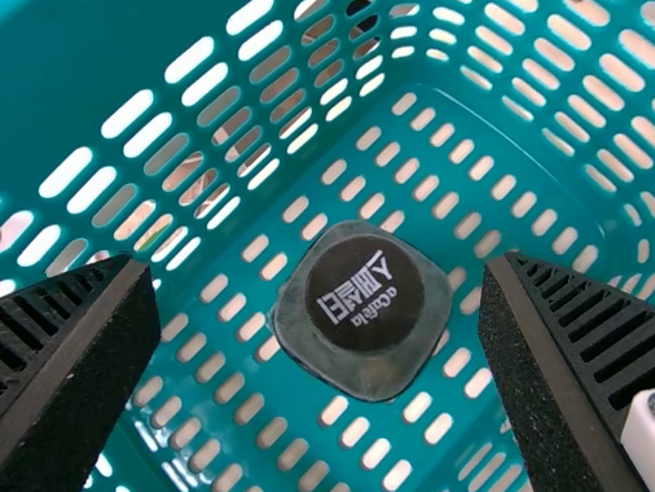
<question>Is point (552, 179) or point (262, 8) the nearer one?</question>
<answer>point (262, 8)</answer>
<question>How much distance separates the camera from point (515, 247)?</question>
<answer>~12.9 inches</answer>
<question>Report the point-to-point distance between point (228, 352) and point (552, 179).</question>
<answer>~9.6 inches</answer>
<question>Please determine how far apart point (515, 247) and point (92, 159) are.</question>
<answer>~10.0 inches</answer>
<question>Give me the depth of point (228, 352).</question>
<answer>~12.8 inches</answer>
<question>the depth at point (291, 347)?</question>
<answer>~7.9 inches</answer>
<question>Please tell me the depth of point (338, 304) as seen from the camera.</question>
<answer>~6.4 inches</answer>
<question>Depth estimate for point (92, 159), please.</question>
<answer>~8.3 inches</answer>
